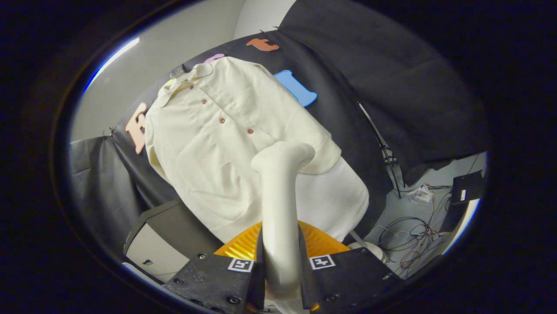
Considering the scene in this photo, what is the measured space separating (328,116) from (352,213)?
0.611 m

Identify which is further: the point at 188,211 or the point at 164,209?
the point at 188,211

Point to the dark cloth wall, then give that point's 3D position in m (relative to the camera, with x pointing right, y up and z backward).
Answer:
[383, 96], at (0.597, 0.449, -0.589)

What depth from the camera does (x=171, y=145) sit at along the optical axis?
0.293m

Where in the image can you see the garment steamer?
(280,196)

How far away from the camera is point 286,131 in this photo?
0.326 m

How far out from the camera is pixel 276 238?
101 millimetres

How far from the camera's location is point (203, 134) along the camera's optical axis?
0.307 m

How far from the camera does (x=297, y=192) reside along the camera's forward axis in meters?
0.303

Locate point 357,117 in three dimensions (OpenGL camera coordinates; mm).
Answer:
(471, 319, -758)

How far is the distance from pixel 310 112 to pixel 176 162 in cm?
67.8

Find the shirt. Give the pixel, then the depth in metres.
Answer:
[226,144], 0.309 metres

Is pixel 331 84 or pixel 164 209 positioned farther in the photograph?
pixel 331 84

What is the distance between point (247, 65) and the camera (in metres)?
0.346

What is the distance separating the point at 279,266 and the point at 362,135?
0.906 meters

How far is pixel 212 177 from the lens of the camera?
0.967 feet

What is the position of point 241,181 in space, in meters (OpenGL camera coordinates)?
(-0.087, -0.047, -0.300)

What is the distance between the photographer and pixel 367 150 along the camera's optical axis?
79.8cm

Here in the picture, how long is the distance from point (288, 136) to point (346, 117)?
22.69 inches

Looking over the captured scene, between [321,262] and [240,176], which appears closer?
[321,262]
